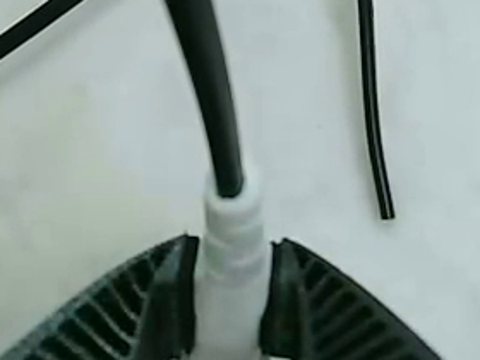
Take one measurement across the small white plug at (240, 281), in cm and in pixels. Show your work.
Physical size ≈ 1.2 cm
Edges: (193, 280), (267, 283)
Size in pixels = √((267 − 193)² + (283 − 280)²) = 74 px
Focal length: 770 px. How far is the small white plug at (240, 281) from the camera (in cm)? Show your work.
Distance = focal length × physical size ÷ size in pixels = 770 × 1.2 ÷ 74 = 12.5 cm
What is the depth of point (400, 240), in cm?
17.8
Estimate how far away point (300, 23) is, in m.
0.197
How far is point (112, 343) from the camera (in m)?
0.108
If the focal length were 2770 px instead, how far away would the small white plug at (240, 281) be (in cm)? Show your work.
Distance = focal length × physical size ÷ size in pixels = 2770 × 1.2 ÷ 74 = 44.9 cm
